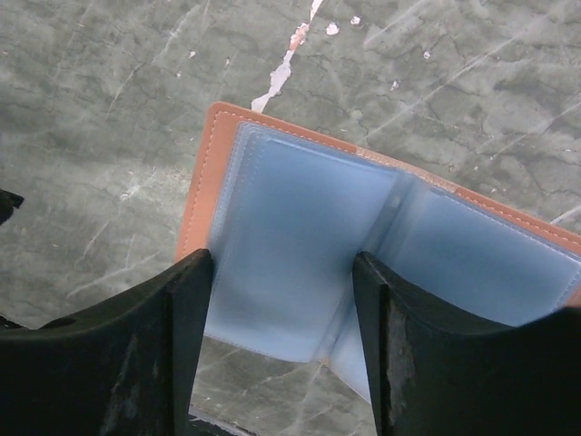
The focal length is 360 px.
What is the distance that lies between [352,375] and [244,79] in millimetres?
135

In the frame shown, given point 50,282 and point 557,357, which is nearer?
point 557,357

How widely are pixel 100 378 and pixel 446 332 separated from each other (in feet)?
0.205

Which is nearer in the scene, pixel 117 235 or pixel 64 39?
pixel 64 39

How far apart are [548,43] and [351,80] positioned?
0.233 feet

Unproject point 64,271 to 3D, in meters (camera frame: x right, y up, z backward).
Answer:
(-0.111, -0.026, -0.168)

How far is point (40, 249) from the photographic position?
0.539 ft

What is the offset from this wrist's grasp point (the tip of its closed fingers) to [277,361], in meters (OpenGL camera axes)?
(-0.007, -0.058, -0.032)

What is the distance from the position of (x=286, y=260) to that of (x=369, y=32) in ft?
0.297

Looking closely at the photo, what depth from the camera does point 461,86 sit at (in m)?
0.133

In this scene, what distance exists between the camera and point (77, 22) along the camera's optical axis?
0.426 feet

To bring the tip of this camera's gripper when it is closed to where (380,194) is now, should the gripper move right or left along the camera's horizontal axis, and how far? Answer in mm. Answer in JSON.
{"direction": "right", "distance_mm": 35}

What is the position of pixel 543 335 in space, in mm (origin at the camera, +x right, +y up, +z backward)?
(28, -14, -41)

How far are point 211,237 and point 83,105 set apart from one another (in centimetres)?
7.2

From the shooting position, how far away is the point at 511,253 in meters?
0.122

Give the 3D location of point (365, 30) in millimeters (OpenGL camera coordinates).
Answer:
(24, 67, -128)

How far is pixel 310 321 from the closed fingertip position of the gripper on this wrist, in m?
0.030

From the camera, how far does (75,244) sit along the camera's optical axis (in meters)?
0.163

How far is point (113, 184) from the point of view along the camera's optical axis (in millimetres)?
152

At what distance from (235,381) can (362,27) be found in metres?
0.175

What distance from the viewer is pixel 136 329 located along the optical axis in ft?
0.256

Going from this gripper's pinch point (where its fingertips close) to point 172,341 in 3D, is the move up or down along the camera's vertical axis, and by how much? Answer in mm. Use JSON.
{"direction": "down", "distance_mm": 19}

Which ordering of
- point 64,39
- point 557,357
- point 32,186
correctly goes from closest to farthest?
1. point 557,357
2. point 64,39
3. point 32,186

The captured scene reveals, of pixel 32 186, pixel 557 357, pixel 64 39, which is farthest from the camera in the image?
pixel 32 186

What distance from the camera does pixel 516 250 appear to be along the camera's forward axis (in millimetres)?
121

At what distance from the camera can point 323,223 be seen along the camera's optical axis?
0.137m

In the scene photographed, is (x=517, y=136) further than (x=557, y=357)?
Yes
